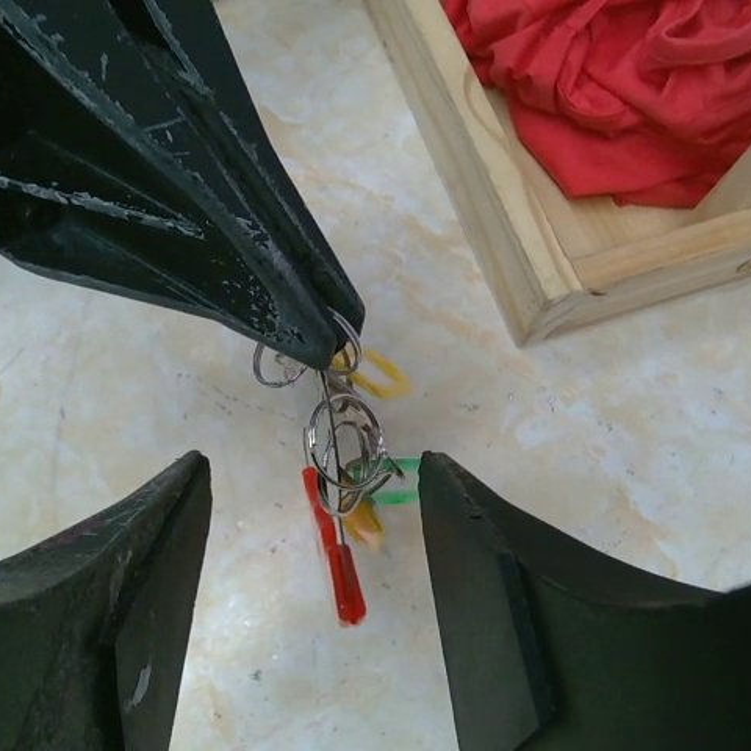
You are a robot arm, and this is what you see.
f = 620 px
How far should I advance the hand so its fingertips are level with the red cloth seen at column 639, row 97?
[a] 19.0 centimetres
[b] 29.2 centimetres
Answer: [a]
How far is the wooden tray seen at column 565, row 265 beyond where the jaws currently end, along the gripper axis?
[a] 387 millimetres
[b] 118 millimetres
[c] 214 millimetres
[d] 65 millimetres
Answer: [b]
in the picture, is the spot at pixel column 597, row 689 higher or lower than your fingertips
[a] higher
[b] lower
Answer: [b]
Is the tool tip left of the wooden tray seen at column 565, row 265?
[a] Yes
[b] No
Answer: [a]
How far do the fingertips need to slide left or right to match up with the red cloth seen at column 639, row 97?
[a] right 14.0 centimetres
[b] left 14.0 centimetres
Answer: [a]
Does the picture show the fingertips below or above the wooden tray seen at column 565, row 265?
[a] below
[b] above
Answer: [a]
